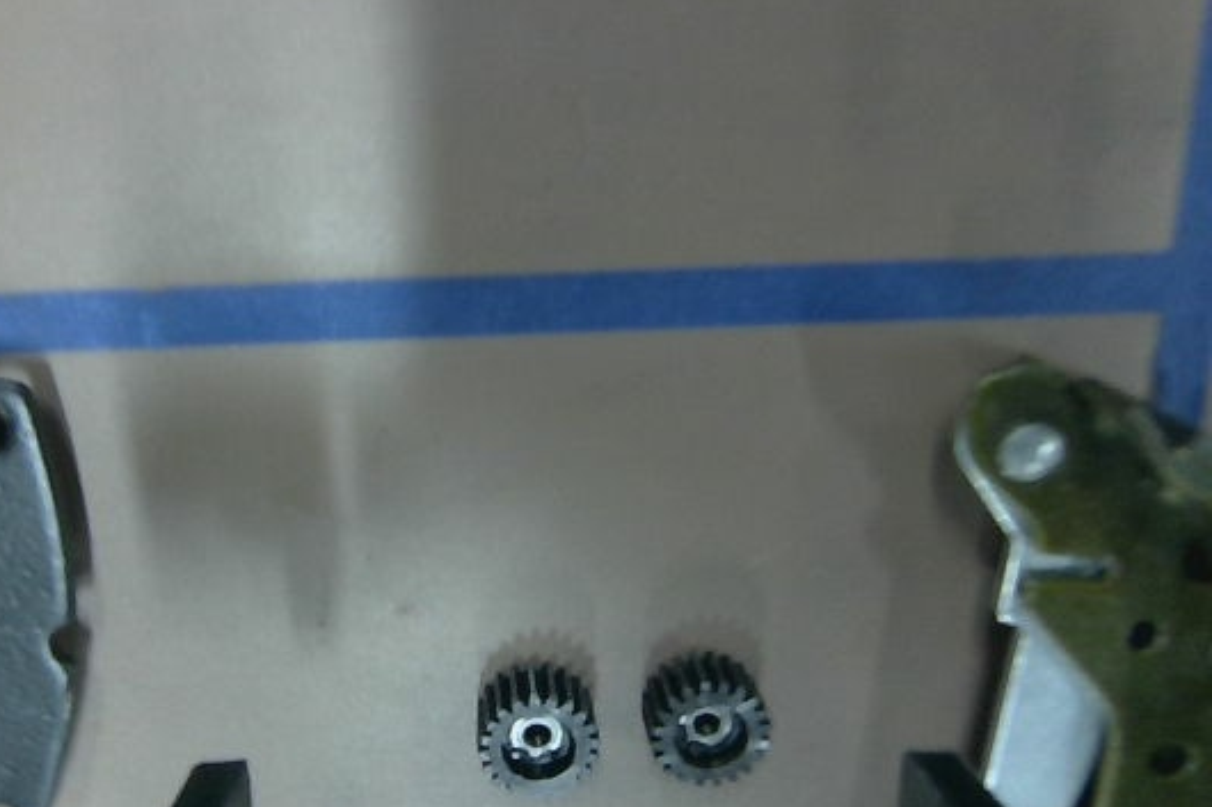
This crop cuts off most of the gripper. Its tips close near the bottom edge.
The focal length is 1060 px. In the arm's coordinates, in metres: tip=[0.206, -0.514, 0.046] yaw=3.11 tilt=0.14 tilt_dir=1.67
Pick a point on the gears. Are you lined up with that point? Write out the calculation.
Gears: pixel (538, 718)
Going straight down, the gripper lands at: (554, 683)
Gap right in the image: about -0.003 m
Gap up in the image: about -0.006 m
Image right, in the arm's axes = (cos(yaw), sin(yaw)) = (cos(3.11), sin(3.11)) = (-1.000, 0.032)
Image up, in the arm's axes = (-sin(yaw), cos(yaw)) = (-0.032, -1.000)
Move = gap right * image right + gap up * image up = -0.003 * (-1.000, 0.032) + (-0.006) * (-0.032, -1.000) = (0.003, 0.006) m
New position = tip + move = (0.206, -0.514) + (0.003, 0.006) = (0.209, -0.508) m
Length of the move = sqrt(0.003^2 + 0.006^2) = 0.007 m
Lined up (within 0.02 m)? 0.007 < 0.02, so yes
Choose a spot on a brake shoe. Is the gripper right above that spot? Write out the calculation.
Brake shoe: pixel (1096, 627)
Going straight down, the gripper lands at: (554, 683)
Gap right in the image: about 0.088 m
Gap up in the image: about 0.014 m
Image right, in the arm's axes = (cos(yaw), sin(yaw)) = (cos(3.11), sin(3.11)) = (-1.000, 0.032)
Image up, in the arm's axes = (-sin(yaw), cos(yaw)) = (-0.032, -1.000)
Move = gap right * image right + gap up * image up = 0.088 * (-1.000, 0.032) + 0.014 * (-0.032, -1.000) = (-0.088, -0.011) m
New position = tip + move = (0.206, -0.514) + (-0.088, -0.011) = (0.118, -0.525) m
Length of the move = sqrt((-0.088)^2 + (-0.011)^2) = 0.089 m
Lined up (within 0.02 m)? 0.089 >= 0.02, so no
